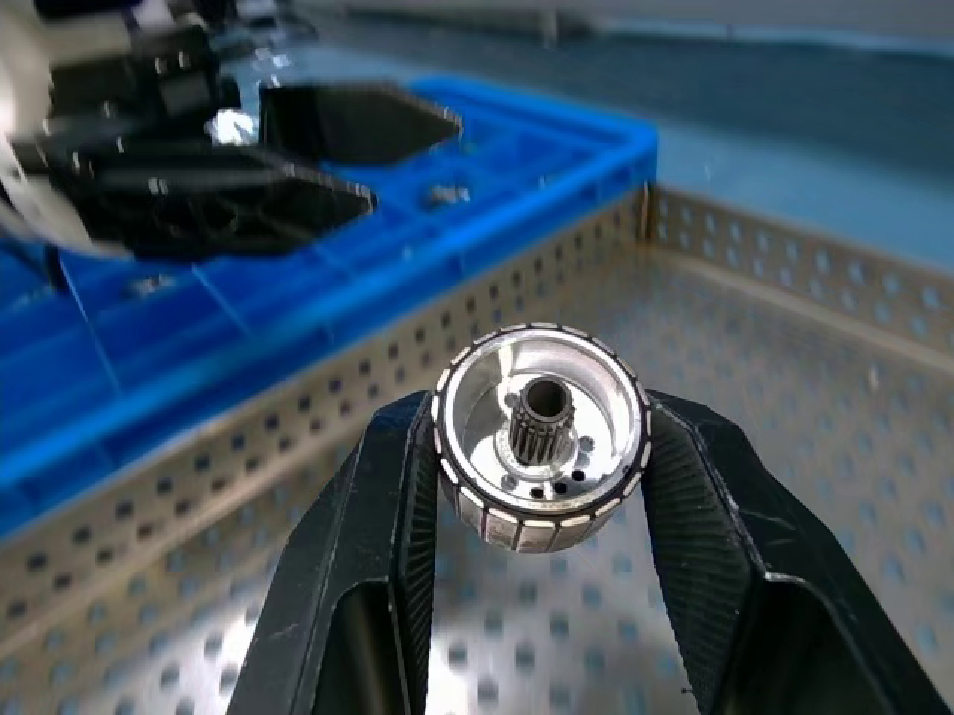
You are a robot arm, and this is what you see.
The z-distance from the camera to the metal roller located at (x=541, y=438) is 82 millimeters.
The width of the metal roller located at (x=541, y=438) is 31 millimeters.
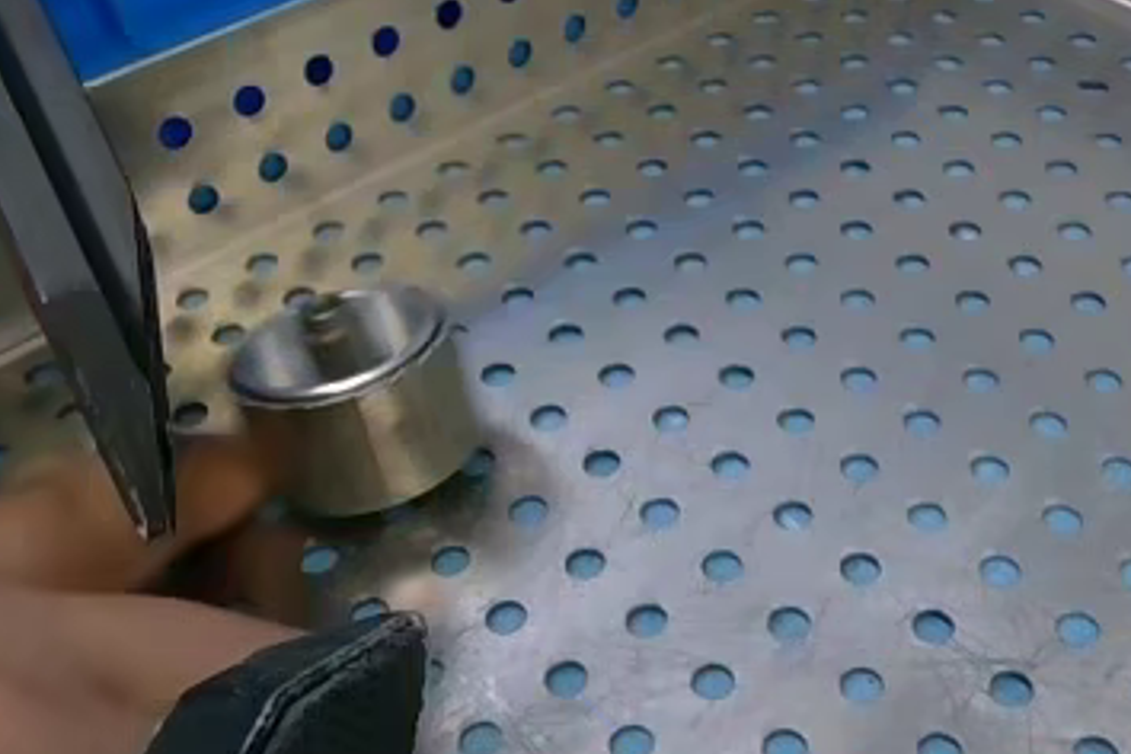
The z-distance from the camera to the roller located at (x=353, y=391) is 186 millimeters.
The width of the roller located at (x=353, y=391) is 34 millimeters.
